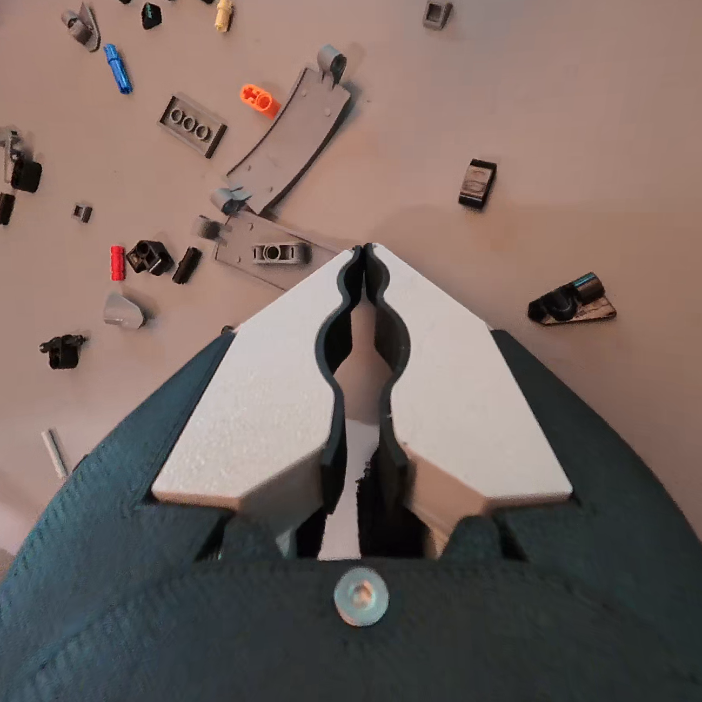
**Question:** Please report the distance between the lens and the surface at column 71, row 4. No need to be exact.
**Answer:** Depth: 8 in.

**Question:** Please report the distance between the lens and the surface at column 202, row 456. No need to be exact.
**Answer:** Depth: 3 in.

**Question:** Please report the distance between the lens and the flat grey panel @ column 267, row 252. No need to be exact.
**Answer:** Depth: 6 in.

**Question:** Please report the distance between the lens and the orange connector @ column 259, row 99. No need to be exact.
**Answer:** Depth: 6 in.

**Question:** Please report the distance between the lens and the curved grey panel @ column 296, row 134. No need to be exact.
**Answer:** Depth: 6 in.

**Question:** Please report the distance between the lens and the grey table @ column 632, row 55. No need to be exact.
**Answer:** Depth: 5 in.

